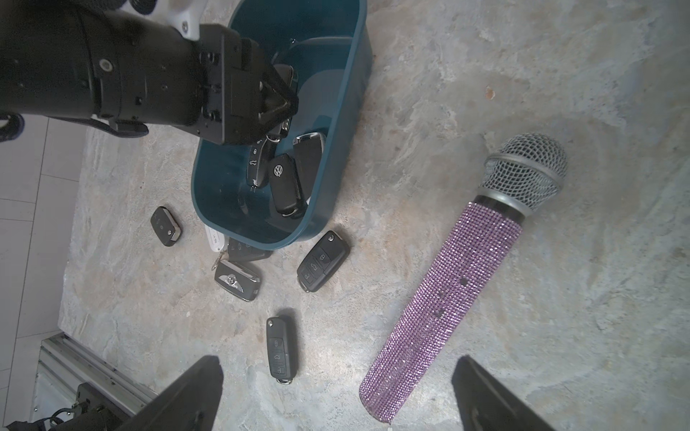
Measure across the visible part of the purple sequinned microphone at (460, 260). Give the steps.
True size ≈ 23.8 cm
Opposite edges: (360, 397), (550, 138)
Apparent size = √((550 - 360)² + (397 - 138)²) = 321 px
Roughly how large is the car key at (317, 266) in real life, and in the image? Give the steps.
True size ≈ 6.9 cm
Opposite edges: (301, 286), (341, 239)
Apparent size = √((341 - 301)² + (286 - 239)²) = 62 px
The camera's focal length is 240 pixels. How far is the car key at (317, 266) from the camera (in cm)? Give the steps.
Distance = focal length · true size / apparent size = 240 · 6.9 / 62 = 26.7 cm
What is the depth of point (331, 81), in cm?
28.6
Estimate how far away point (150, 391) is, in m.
0.396
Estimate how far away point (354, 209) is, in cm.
26.4
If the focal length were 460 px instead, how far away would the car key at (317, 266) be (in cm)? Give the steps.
Distance = focal length · true size / apparent size = 460 · 6.9 / 62 = 51.2 cm
